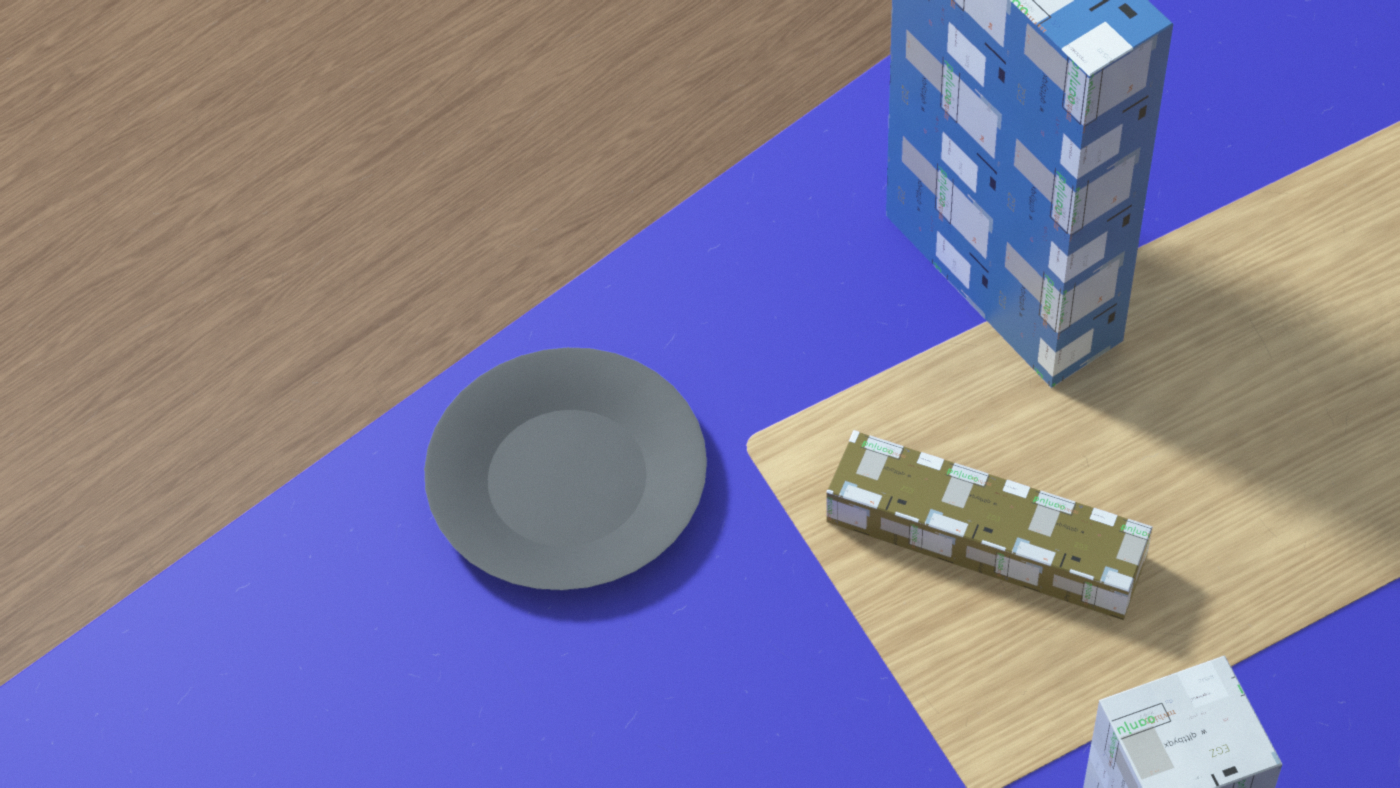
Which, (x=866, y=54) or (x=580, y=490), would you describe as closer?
(x=580, y=490)

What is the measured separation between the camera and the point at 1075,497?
1.75 metres

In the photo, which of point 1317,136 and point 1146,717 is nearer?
point 1146,717

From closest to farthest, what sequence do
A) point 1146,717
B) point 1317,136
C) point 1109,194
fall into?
point 1146,717, point 1109,194, point 1317,136

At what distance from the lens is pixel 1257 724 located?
4.788 feet

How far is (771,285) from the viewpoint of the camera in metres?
1.85

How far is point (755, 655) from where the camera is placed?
1.71 m

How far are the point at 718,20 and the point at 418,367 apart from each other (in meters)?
0.53

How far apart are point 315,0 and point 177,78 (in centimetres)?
17.6

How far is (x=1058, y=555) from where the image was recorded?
168.9cm

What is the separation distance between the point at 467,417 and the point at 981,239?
1.130 ft

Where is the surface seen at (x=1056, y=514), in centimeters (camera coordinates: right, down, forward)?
(21.6, 7.3, 170.4)

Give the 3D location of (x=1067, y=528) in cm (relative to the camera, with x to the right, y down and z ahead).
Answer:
(22.2, 8.1, 169.9)

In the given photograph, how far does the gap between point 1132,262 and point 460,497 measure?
0.44m

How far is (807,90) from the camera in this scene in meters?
2.98

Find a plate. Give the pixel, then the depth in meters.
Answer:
(565, 468), 1.777 meters

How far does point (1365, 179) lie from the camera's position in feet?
6.16

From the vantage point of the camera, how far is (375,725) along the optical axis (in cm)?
169.0
